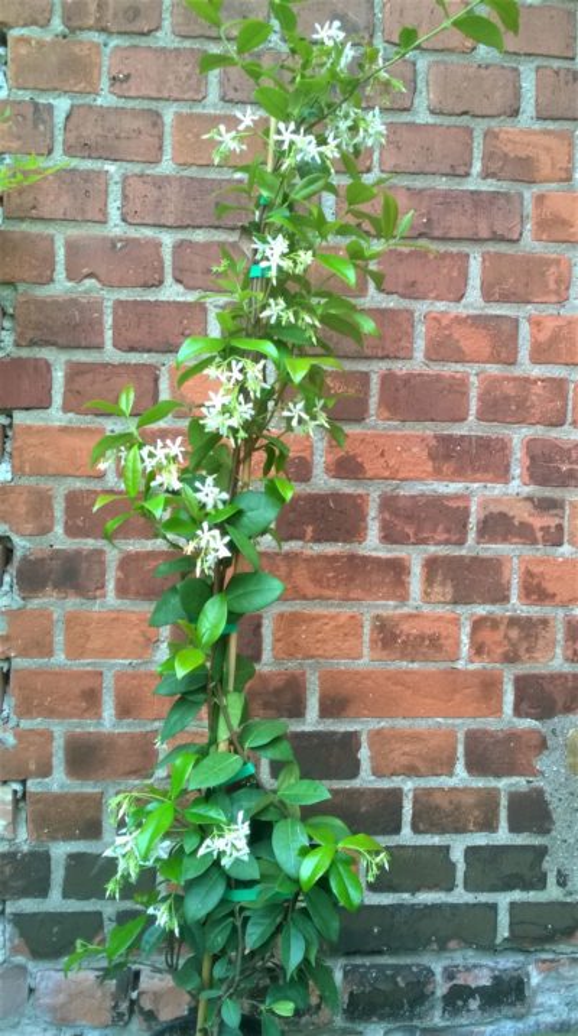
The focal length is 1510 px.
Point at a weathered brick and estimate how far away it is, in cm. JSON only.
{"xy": [421, 457], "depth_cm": 201.6}
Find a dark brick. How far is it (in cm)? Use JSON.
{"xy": [418, 928], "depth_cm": 204.5}
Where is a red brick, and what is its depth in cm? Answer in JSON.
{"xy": [409, 692], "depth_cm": 202.8}
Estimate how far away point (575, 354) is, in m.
2.029
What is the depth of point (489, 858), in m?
2.055
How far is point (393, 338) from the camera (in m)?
2.003
